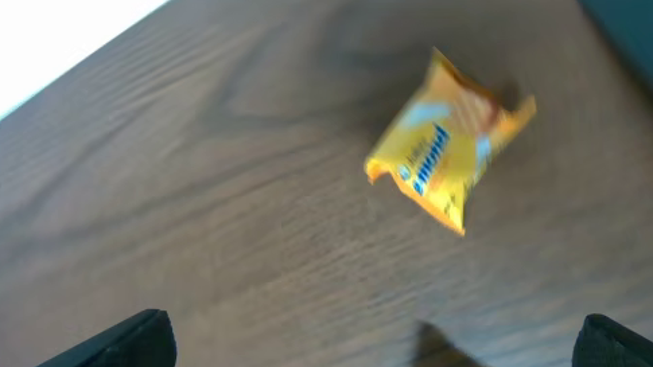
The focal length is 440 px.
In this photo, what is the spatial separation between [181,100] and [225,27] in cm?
5.7

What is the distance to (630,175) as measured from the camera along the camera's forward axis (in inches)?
7.74

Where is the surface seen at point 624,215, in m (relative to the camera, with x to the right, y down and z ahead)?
(0.143, 0.016, 0.196)

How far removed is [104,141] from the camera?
326mm

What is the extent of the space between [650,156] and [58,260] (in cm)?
37.6

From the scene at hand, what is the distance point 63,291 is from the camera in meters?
0.32

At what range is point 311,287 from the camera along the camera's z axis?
253mm

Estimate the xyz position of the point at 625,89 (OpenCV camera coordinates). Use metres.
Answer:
(0.148, -0.047, 0.202)

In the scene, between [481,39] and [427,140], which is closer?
[427,140]

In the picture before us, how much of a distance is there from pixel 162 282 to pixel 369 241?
0.14 m

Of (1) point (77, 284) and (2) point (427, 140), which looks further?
(1) point (77, 284)

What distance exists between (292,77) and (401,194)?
0.331 feet

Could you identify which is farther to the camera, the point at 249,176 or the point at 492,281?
the point at 249,176

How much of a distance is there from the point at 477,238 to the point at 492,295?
0.03 metres

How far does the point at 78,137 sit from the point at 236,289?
0.562 feet

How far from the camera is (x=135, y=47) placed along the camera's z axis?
326 mm

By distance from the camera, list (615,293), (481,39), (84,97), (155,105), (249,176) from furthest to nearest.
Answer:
(84,97) → (155,105) → (249,176) → (481,39) → (615,293)

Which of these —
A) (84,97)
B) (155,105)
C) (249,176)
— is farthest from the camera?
(84,97)

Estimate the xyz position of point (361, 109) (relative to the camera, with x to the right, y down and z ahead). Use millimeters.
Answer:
(21, -43, 254)

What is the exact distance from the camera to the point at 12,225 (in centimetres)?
35.1

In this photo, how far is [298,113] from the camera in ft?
0.88

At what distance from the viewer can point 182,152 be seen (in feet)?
0.98

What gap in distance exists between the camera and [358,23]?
261mm
